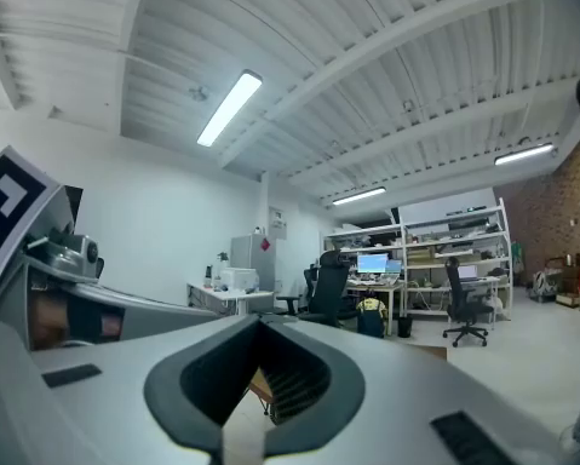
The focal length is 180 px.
How far would I have to move to get from the spot at (344,187) to the spot at (413,216) in a straight line? Answer in metres. Tell me briefly.
=> 2.65 metres
Give me the depth of the spot at (344,187). Answer in metres. Tell me briefly.
=> Somewhere near 4.26 metres.
Give me the direct distance from the spot at (315,90) to the spot at (417,291). Answer in metres. Tell me briefly.
=> Best guess: 3.59 metres.
Are the camera and the spot at (413,216) less than 3 metres apart?
=> No
Is the spot at (382,102) less than 4 metres from the camera?
=> Yes
depth from camera for the spot at (417,291)
Answer in metres. Tell me briefly.
=> 3.08 metres or so.
